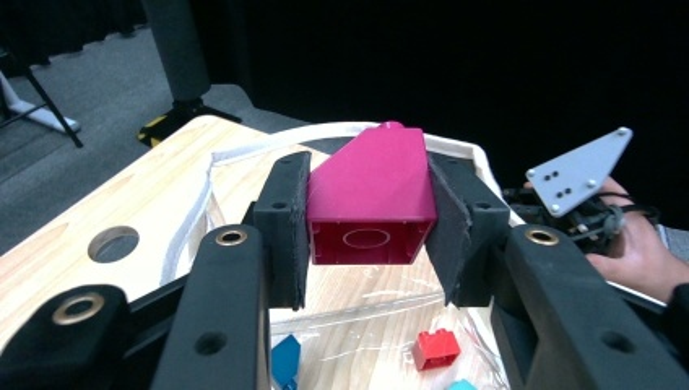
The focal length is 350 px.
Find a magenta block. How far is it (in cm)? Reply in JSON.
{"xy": [372, 197], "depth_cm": 10.8}
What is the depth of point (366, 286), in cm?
36.5
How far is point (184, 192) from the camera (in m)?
0.440
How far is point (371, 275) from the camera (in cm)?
37.5
